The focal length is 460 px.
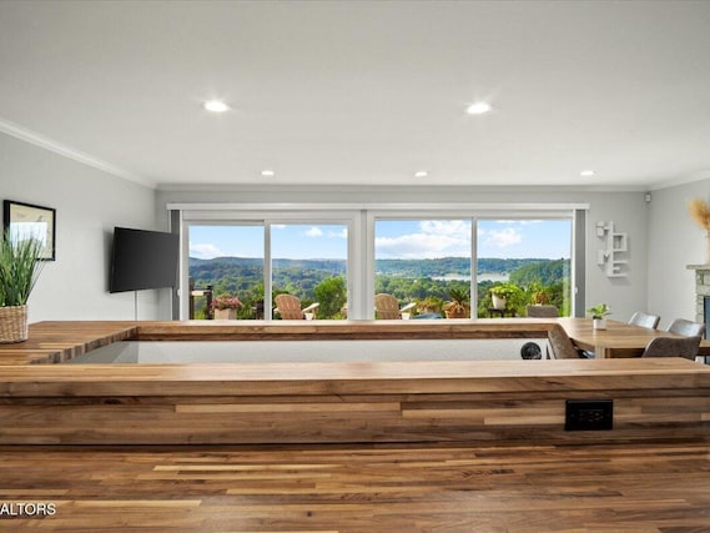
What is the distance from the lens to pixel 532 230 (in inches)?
253

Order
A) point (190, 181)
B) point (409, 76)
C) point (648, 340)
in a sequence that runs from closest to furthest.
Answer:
1. point (409, 76)
2. point (648, 340)
3. point (190, 181)

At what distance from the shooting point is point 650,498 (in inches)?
36.6

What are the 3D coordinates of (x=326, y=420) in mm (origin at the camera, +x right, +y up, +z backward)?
(-74, -392, -1167)

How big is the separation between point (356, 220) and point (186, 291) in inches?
98.4

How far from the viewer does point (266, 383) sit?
1.15 m

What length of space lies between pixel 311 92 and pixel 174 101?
0.88 m

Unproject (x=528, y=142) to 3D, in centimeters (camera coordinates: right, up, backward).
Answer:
(146, 104, -390)

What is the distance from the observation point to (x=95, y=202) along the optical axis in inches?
180

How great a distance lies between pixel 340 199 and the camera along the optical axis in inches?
243

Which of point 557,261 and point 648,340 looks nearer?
point 648,340

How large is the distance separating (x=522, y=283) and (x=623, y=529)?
19.5 feet

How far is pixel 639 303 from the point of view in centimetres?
649

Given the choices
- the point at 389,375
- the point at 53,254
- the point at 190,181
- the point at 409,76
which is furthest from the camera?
the point at 190,181

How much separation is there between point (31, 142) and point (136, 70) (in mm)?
1888

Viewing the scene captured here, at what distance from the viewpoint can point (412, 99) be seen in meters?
2.79

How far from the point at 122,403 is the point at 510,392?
987 millimetres

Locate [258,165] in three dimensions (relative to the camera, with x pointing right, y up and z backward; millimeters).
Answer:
(-1007, 1058, -4770)

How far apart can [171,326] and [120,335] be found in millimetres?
203

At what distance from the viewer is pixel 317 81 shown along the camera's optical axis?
2511mm

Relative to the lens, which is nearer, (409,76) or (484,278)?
(409,76)

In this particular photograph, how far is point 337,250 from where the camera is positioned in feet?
20.7
